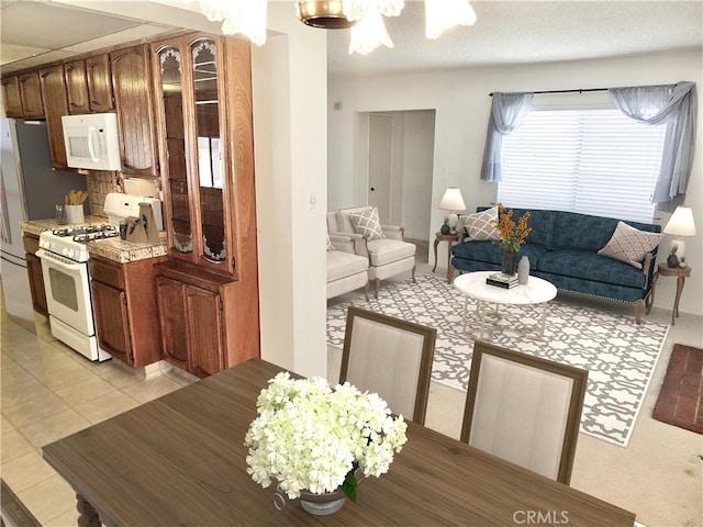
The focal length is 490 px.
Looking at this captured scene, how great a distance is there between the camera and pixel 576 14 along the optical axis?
11.3 feet

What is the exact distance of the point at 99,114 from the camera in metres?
3.78

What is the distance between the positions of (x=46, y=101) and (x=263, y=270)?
115 inches

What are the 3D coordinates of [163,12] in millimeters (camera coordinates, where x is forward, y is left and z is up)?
(2271, 865, 1153)

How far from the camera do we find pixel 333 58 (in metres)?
5.55

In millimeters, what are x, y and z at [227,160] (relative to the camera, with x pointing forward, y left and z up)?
(2984, 746, 620)

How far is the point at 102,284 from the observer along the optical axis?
3.56 m

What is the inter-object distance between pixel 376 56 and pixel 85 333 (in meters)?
3.88

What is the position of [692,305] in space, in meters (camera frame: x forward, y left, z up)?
(5.10, -3.52, -0.44)

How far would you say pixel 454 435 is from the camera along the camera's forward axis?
294 centimetres

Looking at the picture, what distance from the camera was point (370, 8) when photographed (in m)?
1.22

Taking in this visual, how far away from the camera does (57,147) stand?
4465 mm

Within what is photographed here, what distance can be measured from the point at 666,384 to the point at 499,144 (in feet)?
11.3

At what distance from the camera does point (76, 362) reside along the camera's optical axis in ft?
12.6

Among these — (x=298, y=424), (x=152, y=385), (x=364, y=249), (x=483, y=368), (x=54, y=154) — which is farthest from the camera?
(x=364, y=249)

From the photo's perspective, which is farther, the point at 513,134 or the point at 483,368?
the point at 513,134

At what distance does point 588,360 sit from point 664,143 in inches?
103

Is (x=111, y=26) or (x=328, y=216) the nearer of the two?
(x=111, y=26)

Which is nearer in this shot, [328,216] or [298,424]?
[298,424]

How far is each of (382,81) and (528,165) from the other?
8.04 feet

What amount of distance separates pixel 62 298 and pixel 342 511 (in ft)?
11.5

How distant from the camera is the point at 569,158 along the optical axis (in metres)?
5.71

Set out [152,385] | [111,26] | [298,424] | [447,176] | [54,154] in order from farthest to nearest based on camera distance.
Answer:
1. [447,176]
2. [54,154]
3. [152,385]
4. [111,26]
5. [298,424]
